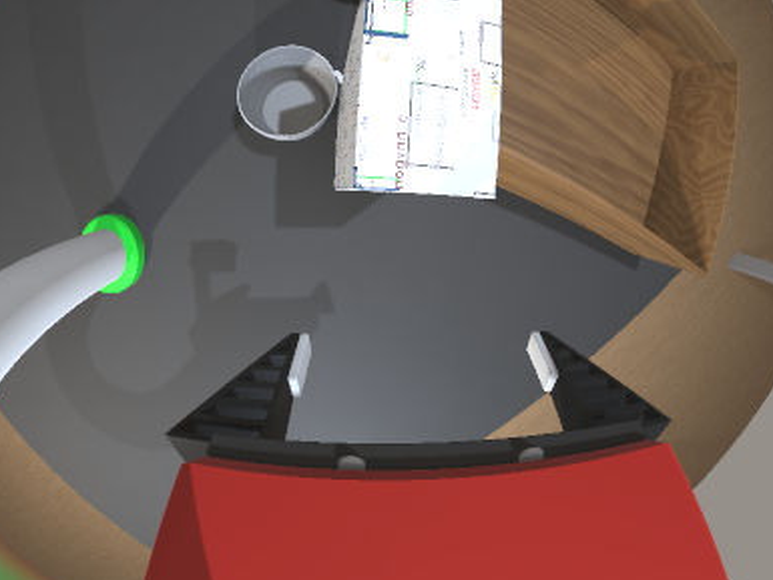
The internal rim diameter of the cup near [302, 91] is 82 mm.
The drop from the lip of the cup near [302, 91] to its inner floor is 71 mm.
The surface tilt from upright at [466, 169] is 90°.
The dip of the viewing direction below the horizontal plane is 71°.
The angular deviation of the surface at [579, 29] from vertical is 90°.
